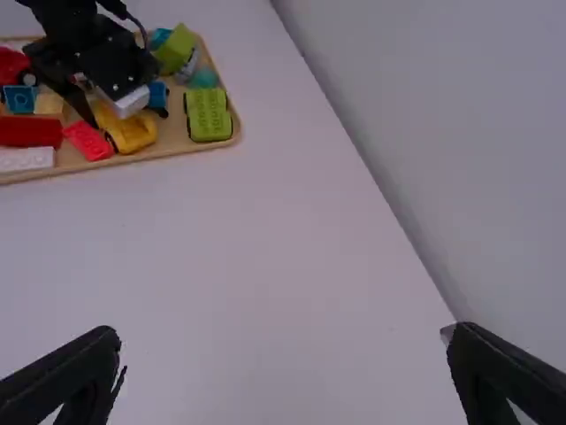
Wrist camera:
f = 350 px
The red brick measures 1.3 inches across.
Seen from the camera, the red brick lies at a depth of 17.1 inches.
